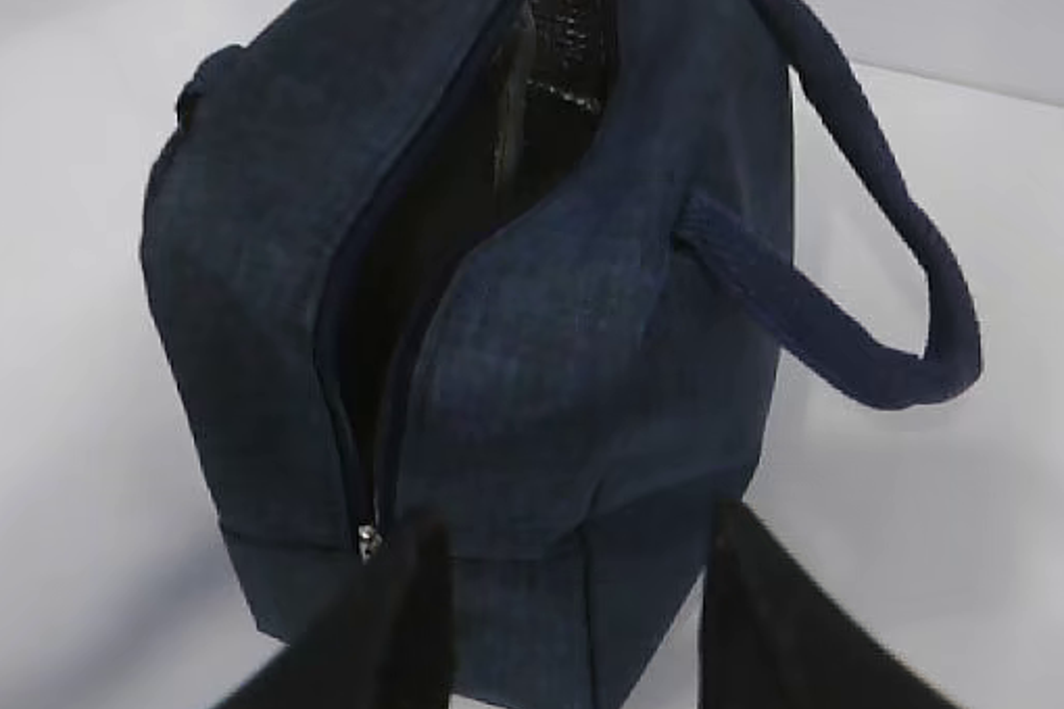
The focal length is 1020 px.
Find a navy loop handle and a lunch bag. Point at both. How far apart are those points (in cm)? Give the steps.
Navy loop handle: pixel (873, 372), depth ≈ 23.7 cm
Lunch bag: pixel (470, 272), depth ≈ 21.6 cm
Gap across the image ≈ 9.3 cm
Depth gap = 23.7 - 21.6 = 2.1 cm
Total distance = √(gap across the image² + depth gap²) = √(9.3² + 2.1²) = 9.5 cm
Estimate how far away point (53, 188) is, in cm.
53.5
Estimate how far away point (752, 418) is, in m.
0.293
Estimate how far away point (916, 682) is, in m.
0.083
